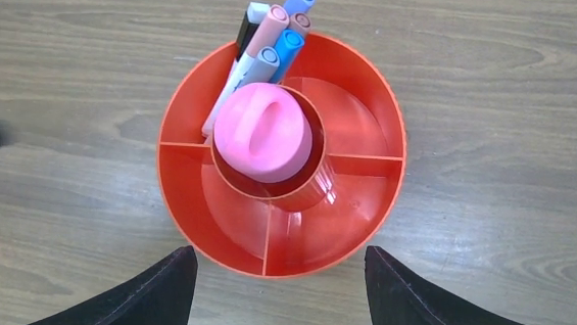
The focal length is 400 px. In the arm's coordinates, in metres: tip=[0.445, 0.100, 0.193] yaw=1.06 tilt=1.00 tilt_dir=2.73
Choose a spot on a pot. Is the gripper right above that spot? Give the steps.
Pot: pixel (273, 261)
Going straight down, the gripper lands at: (317, 254)
Gap right in the picture ≈ -0.021 m
Gap up in the picture ≈ -0.004 m
Picture right, in the arm's axes = (cos(yaw), sin(yaw)) = (cos(1.06), sin(1.06)) = (0.489, 0.872)
Picture up, in the arm's axes = (-sin(yaw), cos(yaw)) = (-0.872, 0.489)
Move = gap right · picture right + gap up · picture up = -0.021 · (0.489, 0.872) + (-0.004) · (-0.872, 0.489) = (-0.007, -0.020) m
New position = tip + move = (0.445, 0.100) + (-0.007, -0.020) = (0.438, 0.080) m
Distance to move = √((-0.007)² + (-0.020)²) = 0.021 m
Lined up (within 0.02 m)? 0.021 ≥ 0.02, so no
